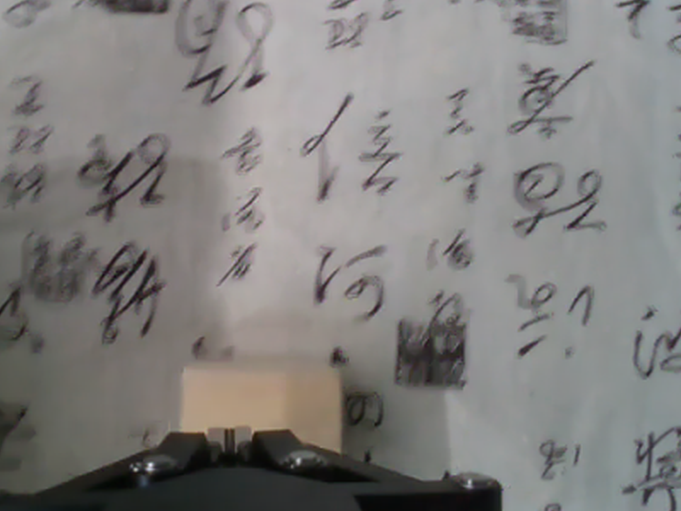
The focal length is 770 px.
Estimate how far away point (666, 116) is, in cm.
35.1
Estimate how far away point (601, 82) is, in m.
0.351
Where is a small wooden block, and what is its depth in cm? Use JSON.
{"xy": [266, 396], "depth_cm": 28.3}
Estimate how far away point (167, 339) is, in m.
0.338
